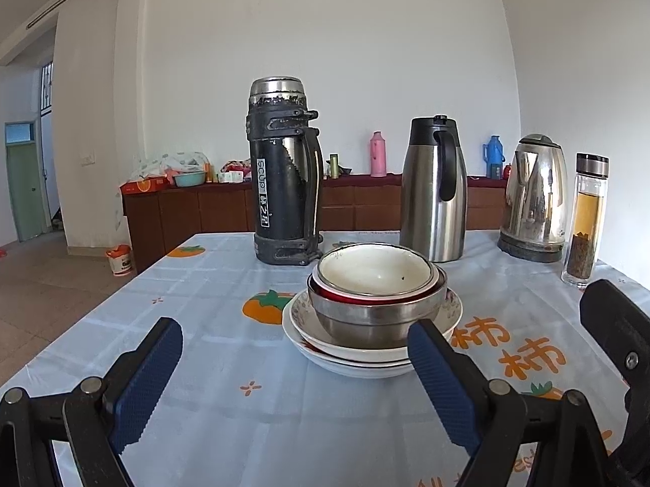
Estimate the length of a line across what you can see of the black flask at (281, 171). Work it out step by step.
Physical size ≈ 12.3 cm
Endpoints: (251, 174), (323, 168)
Apparent size = sqrt((323 - 251)^2 + (174 - 168)^2) = 72 px
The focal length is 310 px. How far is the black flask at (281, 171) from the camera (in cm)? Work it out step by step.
Depth = focal length * physical size / apparent size = 310 * 12.3 / 72 = 53.0 cm
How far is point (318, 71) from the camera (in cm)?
233.0
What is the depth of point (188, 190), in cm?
236.0
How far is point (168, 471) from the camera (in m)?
0.158
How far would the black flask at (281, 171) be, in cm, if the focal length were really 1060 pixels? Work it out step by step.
Depth = focal length * physical size / apparent size = 1060 * 12.3 / 72 = 181.1 cm
